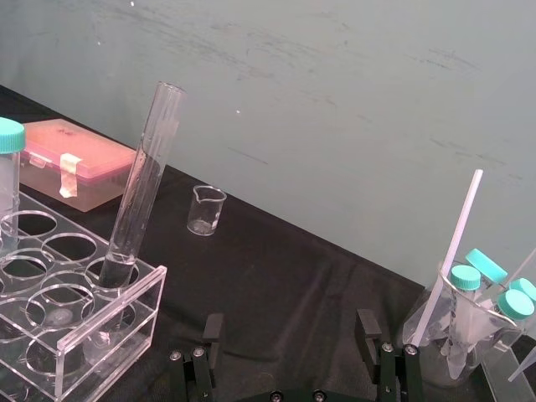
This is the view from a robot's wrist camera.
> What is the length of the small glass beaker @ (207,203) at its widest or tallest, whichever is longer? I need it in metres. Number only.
0.060
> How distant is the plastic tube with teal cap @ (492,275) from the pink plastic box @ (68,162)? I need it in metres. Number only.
0.425
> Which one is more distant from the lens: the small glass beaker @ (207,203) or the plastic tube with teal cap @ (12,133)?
small glass beaker
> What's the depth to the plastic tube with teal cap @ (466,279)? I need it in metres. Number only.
0.272
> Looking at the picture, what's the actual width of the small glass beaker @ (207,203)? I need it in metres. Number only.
0.035
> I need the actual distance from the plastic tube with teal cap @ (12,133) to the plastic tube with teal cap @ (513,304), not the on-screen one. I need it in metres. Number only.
0.393
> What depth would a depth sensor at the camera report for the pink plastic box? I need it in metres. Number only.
0.335
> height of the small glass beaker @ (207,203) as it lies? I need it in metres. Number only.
0.051
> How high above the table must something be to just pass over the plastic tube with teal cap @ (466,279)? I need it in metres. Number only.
0.113
